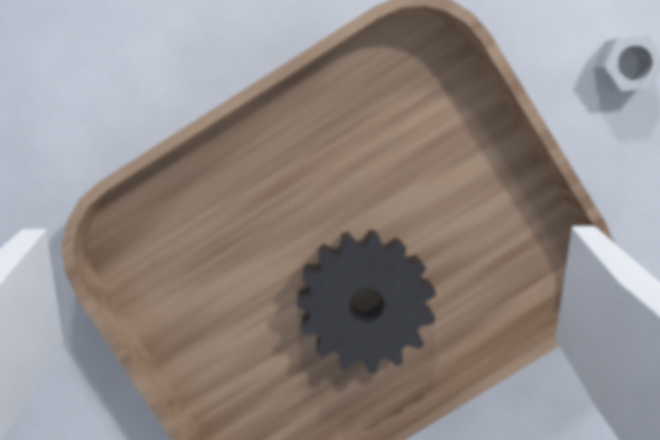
Please say if the gear is on the left or right of the tool. Tell me briefly.
Right.

What's the distance to the tray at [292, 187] from the camera position? Tell me briefly.
24.7 cm from the camera.

Which gripper-frame move puts the fingers right at the nut? Answer in a sentence.
Move 12.4 cm to the right, 1.5 cm up and 13.4 cm forward.

how far away is the gear from the camera in this shot
Tell me briefly.
About 23.6 cm from the camera.

Looking at this frame, how far are the fingertips from the point at [455, 184]? Answer in a sentence.
It's 13.9 cm.

